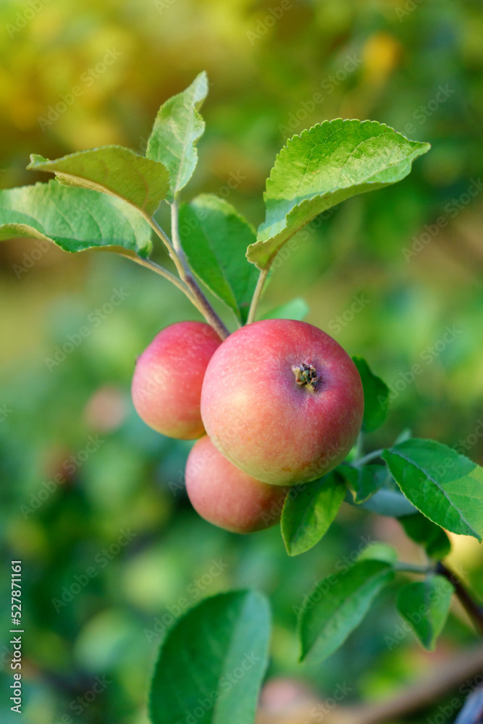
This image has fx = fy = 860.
- How far away from the viewer does the green leaf at pixel <328, 176> sit? No need to be exact. Reply in plain English.
- That's 35 cm.
- Relative to the thin twig at pixel <189, 275>, how far back does the point at <328, 618> sit? No need to be exact. Reply in plain English.
- by 7 cm
- Does the red apple at pixel <282, 400> fall at a range of less than 45 cm from the camera?
- Yep.
- what depth is the point at <261, 398> at
No need to be exact. Reply in plain English.
- Around 34 cm.
- Find the real distance, not the image one, between the green leaf at pixel <328, 176> and the thin twig at pixel <189, 275>. No need to be exact. Reply in plain English.
- About 7 cm apart.
- Depth of the point at <332, 490> from the viewer? No need to be exact. Reply in plain English.
- The point at <332, 490> sits about 38 cm away.
